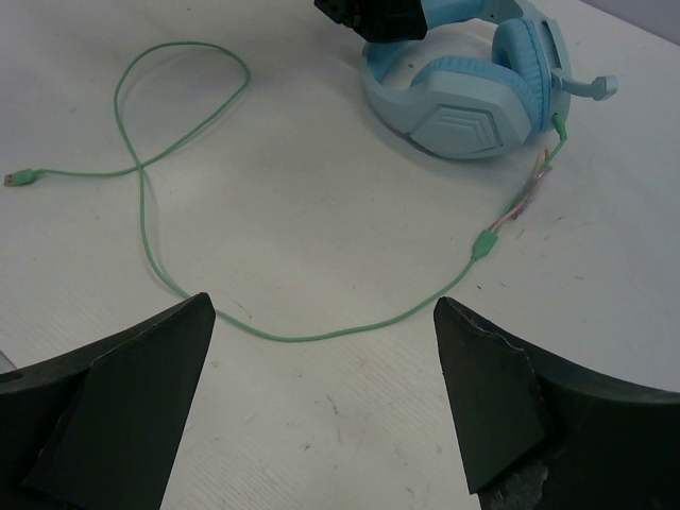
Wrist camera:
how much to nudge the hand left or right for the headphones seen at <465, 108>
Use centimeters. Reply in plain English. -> It's 10.7 centimeters to the right.
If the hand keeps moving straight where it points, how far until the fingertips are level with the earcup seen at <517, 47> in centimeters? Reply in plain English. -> Estimated 29.8 centimeters.
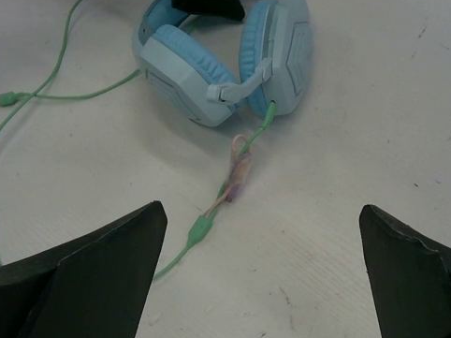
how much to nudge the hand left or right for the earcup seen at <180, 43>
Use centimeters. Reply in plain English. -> It's 7.8 centimeters to the left.
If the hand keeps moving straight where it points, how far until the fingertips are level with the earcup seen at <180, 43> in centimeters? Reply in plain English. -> Estimated 19.9 centimeters.
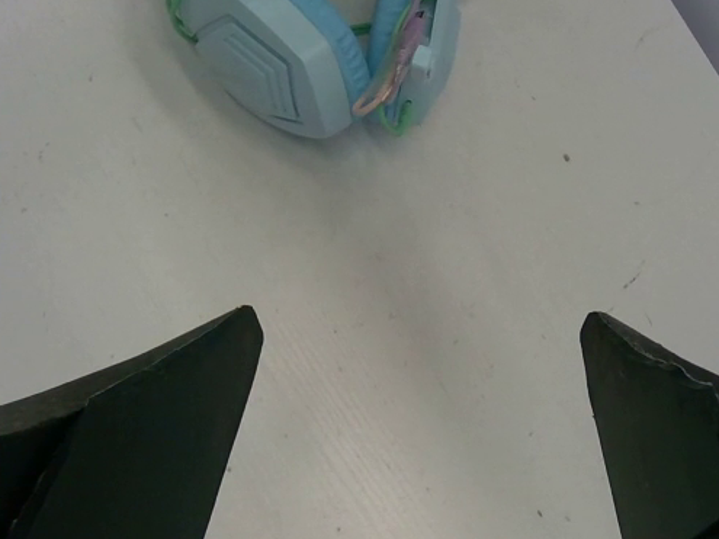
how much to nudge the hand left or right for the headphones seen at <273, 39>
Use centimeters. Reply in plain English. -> It's 8.2 centimeters to the left.
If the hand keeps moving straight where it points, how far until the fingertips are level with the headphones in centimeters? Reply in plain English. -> Estimated 19.0 centimeters.
